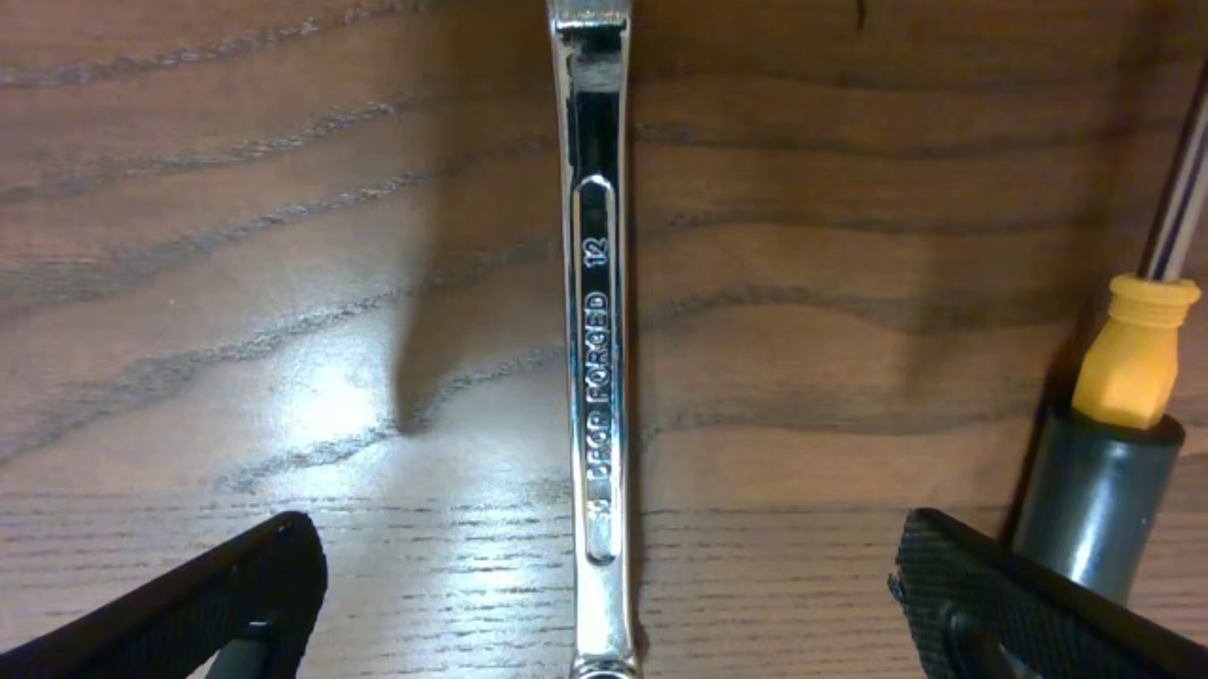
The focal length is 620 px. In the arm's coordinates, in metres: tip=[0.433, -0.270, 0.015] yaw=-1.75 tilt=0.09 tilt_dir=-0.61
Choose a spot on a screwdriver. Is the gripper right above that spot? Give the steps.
Screwdriver: at (1108, 436)
Going straight down, the gripper lands at: (594, 495)
Error right in the picture ≈ 0.083 m
Error up in the picture ≈ 0.016 m
Picture right, in the arm's axes = (cos(yaw), sin(yaw)) = (cos(-1.75), sin(-1.75)) = (-0.178, -0.984)
Picture up, in the arm's axes = (-sin(yaw), cos(yaw)) = (0.984, -0.178)
Move = error right × picture right + error up × picture up = 0.083 × (-0.178, -0.984) + 0.016 × (0.984, -0.178) = (0.001, -0.085) m
Target = tip + move = (0.433, -0.270) + (0.001, -0.085) = (0.434, -0.355) m
Distance to move = √(0.001² + (-0.085)²) = 0.085 m
Lined up (within 0.02 m)? 0.085 ≥ 0.02, so no
